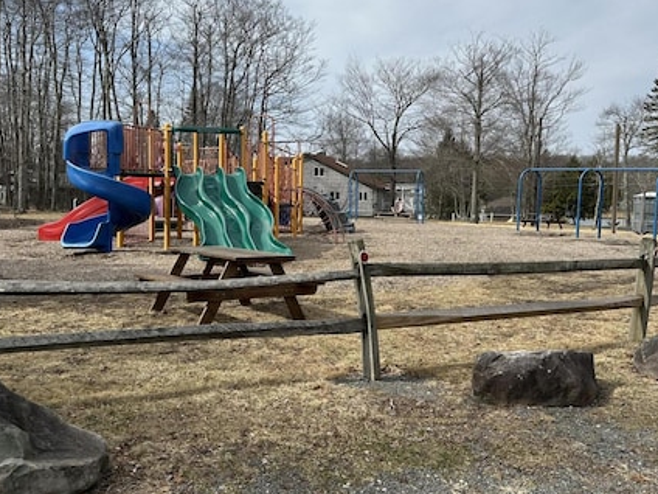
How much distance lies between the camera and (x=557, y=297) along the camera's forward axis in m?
8.87

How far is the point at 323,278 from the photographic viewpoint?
4875mm

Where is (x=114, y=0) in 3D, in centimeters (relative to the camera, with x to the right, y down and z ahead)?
(-1333, -1525, 4035)

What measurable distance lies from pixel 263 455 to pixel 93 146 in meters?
13.1

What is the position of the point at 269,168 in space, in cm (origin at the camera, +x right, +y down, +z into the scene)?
(-163, -215, 1796)

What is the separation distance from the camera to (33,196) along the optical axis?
46471 mm

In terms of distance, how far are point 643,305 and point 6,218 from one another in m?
26.4

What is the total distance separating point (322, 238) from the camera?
19.2m

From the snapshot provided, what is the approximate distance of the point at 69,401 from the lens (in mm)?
4240

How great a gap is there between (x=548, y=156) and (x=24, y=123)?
3709 centimetres

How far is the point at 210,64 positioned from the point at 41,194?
46.0 feet

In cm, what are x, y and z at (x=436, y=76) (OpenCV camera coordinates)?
(791, -1248, 4787)

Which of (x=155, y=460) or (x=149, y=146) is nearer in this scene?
(x=155, y=460)

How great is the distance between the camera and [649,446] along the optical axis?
149 inches

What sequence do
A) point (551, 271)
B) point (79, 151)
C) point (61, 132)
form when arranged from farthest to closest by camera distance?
point (61, 132)
point (79, 151)
point (551, 271)

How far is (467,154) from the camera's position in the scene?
50655 mm

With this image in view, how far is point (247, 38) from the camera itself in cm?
4342

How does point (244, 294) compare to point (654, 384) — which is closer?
point (654, 384)

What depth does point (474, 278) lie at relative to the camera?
10361 mm

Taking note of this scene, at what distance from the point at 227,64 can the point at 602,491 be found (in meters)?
43.4

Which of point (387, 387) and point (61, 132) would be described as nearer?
point (387, 387)

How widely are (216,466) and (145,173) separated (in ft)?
39.6

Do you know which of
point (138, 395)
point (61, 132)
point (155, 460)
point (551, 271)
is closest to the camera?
point (155, 460)
